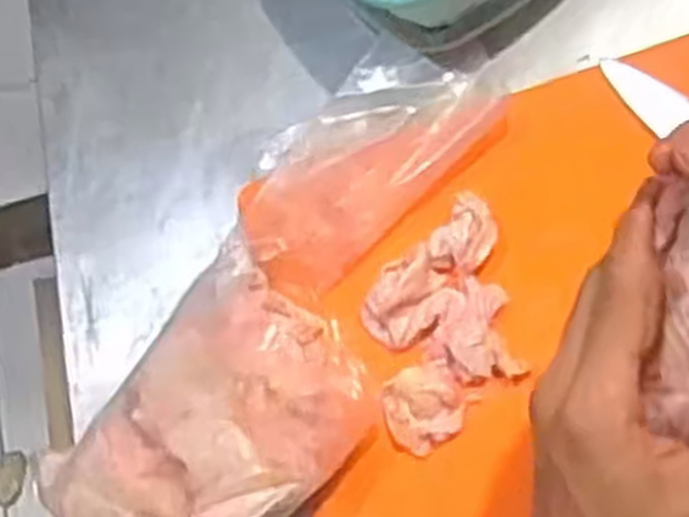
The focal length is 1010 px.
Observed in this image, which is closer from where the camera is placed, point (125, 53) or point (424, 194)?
point (424, 194)

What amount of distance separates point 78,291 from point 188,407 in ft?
0.476

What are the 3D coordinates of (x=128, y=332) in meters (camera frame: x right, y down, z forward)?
(-0.128, 0.043, 0.644)

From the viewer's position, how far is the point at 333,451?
548mm

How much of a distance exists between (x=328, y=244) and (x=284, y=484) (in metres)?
0.137

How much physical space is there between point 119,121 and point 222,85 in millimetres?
69

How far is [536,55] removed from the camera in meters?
0.610

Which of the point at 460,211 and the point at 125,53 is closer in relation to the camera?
the point at 460,211

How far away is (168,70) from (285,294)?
0.188 m

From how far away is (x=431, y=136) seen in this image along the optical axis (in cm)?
58.6

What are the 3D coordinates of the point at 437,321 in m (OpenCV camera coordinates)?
(0.052, 0.035, 0.567)

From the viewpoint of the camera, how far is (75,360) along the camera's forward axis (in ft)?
2.134

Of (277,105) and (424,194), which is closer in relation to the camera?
(424,194)

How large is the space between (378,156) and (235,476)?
19.0 cm

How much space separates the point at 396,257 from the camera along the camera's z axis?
0.592 m

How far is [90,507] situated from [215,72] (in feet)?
0.899

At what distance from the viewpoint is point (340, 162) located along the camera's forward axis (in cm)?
59.0

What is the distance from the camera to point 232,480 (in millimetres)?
536

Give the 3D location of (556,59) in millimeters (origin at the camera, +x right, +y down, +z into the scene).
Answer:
(130, -123, 608)

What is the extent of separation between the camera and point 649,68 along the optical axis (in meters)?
0.598

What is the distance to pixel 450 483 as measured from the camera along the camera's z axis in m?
0.558
